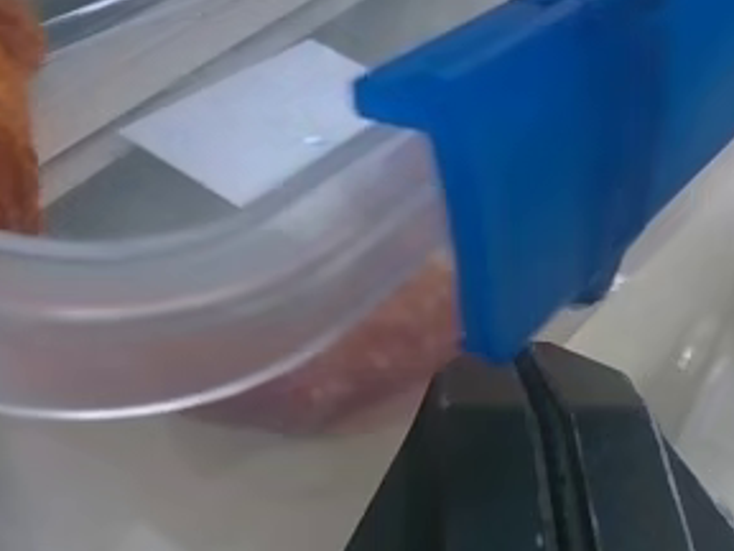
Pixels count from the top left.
Prompt: depth from camera for the blue clip at pixel 702,82
A: 11 centimeters
B: 4 centimeters
C: 2 centimeters
D: 7 centimeters
Response: A

Prompt: need distance the blue clip at pixel 702,82 to the point at 702,363
A: 5 centimeters
B: 18 centimeters
C: 10 centimeters
Response: C

Prompt: The point at 470,256 from the point at 485,506, distance (cm)? Roughly is fine.
Response: 2 centimeters

Prompt: distance from camera to the point at 340,195?
A: 8 centimeters
B: 5 centimeters
C: 13 centimeters
Response: A

Prompt: depth from camera for the point at 485,506
A: 10 centimeters
B: 7 centimeters
Response: B

Prompt: Depth reading at the point at 447,401?
A: 24 centimeters
B: 42 centimeters
C: 8 centimeters
D: 14 centimeters
Response: C

Prompt: Quick one: depth of the point at 702,363?
A: 20 centimeters
B: 87 centimeters
C: 41 centimeters
Response: A

Prompt: Give the depth of the point at 457,123 relative to the camera.
A: 8 centimeters
B: 4 centimeters
C: 15 centimeters
Response: A

